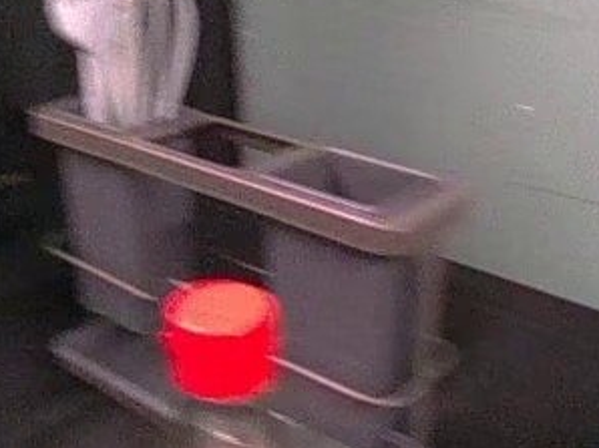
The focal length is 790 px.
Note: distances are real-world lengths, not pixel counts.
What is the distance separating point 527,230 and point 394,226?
660mm

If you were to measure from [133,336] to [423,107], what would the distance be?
1.821 ft

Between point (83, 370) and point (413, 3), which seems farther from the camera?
point (413, 3)

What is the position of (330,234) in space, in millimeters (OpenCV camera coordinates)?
(12, 4, 313)

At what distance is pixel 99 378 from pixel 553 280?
617 millimetres

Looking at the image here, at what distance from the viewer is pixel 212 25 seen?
1.051 meters

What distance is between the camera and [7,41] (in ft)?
2.962

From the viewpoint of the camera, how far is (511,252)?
937 mm

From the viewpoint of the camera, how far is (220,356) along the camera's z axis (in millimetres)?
212

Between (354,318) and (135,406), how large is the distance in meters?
0.168

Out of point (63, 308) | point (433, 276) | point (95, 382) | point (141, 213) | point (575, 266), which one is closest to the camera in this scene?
point (433, 276)

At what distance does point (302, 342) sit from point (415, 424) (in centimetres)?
6.4

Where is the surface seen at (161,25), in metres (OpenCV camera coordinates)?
(-0.071, -0.103, 0.406)

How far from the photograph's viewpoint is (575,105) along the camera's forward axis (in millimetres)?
820

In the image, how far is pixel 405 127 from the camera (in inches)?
38.13

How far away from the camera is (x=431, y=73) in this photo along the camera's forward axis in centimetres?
91.7

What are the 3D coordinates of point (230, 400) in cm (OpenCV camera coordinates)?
(-1.9, 4.8, 21.8)

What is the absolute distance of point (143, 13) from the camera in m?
0.400

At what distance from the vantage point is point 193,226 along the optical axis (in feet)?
1.433

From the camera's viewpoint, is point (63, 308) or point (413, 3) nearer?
point (63, 308)

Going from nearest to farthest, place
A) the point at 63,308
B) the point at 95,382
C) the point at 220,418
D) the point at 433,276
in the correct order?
the point at 220,418, the point at 433,276, the point at 95,382, the point at 63,308

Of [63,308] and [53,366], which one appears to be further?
[63,308]

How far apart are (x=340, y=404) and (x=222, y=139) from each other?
0.142 m
